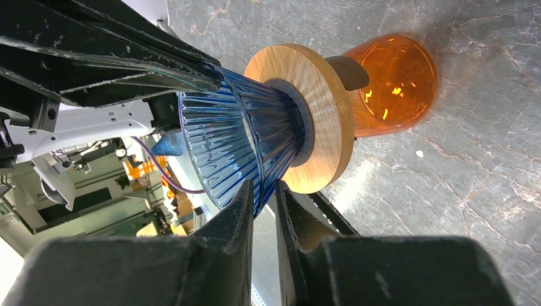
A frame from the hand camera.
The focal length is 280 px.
How far forward, along the gripper's axis, is the dripper from the tips of the jaws, in m? A rough figure will do.
About 0.05 meters
Please say if the dripper is on the left or right of the tool.
Left
